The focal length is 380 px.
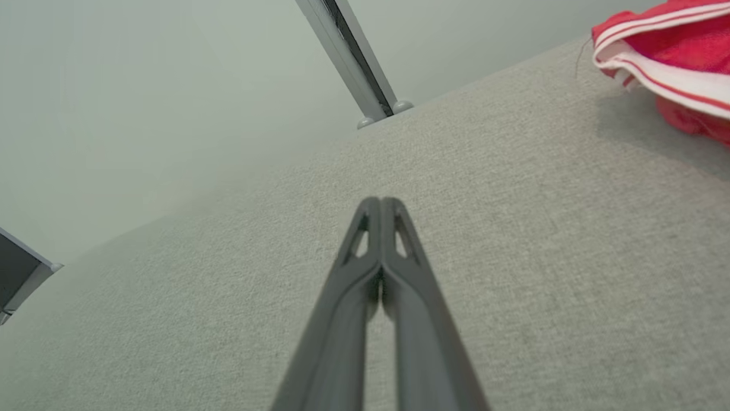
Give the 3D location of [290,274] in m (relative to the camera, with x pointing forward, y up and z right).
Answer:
(0.266, -0.047, -0.051)

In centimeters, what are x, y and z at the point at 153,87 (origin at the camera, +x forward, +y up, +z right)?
(69.9, 21.9, -39.1)

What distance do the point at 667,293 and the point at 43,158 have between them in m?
1.07

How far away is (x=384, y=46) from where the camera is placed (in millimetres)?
629

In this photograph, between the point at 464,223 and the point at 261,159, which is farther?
the point at 261,159

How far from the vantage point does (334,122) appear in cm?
72.6

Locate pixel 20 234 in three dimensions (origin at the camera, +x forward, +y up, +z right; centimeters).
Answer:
(97.8, -7.5, -88.1)

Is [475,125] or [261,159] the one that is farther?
[261,159]

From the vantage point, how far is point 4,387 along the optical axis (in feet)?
1.21

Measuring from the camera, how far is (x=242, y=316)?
26.0cm

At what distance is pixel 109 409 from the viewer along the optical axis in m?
0.26

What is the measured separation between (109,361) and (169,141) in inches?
22.31

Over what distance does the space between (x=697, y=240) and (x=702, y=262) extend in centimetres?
1.1

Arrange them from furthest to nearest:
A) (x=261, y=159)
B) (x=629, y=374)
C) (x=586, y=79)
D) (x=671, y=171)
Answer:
1. (x=261, y=159)
2. (x=586, y=79)
3. (x=671, y=171)
4. (x=629, y=374)

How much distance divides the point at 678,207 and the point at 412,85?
0.56 metres

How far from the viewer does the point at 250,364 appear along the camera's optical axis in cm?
22.5

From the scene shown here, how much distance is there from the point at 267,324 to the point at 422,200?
0.13 metres

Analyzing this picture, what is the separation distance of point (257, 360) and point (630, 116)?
0.27 meters

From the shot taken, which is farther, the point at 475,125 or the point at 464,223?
the point at 475,125

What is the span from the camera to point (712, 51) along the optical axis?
161mm

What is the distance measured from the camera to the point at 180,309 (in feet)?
1.00

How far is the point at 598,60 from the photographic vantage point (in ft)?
0.62

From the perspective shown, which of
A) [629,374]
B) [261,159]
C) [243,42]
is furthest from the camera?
[261,159]
